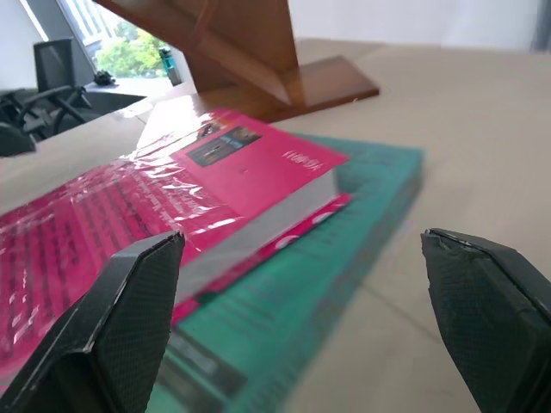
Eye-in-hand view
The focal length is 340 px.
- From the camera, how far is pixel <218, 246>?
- Depth: 149 mm.
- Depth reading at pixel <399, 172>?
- Pixel <399, 172> sits about 195 mm away.
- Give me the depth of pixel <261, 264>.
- The depth is 166 mm.
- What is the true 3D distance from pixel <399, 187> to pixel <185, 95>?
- roughly 434 mm
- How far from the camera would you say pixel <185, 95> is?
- Looks like 533 mm.
